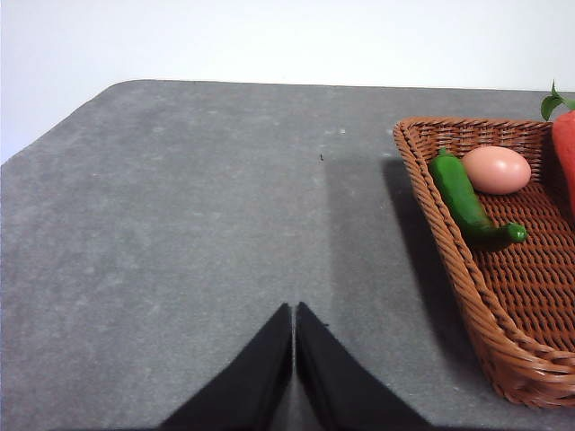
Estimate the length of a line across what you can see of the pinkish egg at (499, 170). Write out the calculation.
Real size: about 4.8 cm
Edge pixels: (487, 146), (510, 192)
Size in pixels = sqrt((510 - 487)^2 + (192 - 146)^2) = 51 px
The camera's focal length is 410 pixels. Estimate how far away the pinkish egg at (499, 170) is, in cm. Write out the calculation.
Distance from the camera = focal length * real size / size in pixels = 410 * 4.8 / 51 = 38.6 cm
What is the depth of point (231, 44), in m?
0.714
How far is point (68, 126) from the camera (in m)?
0.559
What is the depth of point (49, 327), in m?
0.267
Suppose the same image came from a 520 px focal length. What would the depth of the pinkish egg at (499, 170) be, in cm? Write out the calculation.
Distance from the camera = focal length * real size / size in pixels = 520 * 4.8 / 51 = 48.9 cm
